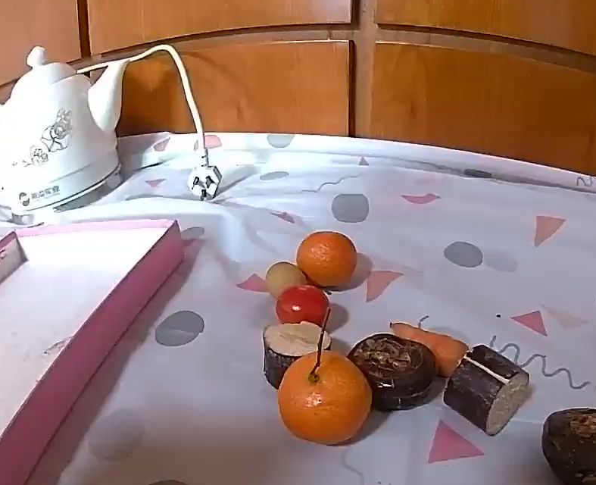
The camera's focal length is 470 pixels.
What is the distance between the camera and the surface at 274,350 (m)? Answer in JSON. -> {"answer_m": 0.214}
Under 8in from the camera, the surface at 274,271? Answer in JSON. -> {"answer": false}
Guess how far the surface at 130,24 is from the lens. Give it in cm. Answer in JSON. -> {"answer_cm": 54.8}
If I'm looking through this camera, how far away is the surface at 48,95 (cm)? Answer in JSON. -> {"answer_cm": 44.8}
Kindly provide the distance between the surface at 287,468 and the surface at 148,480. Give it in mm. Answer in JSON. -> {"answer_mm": 62}
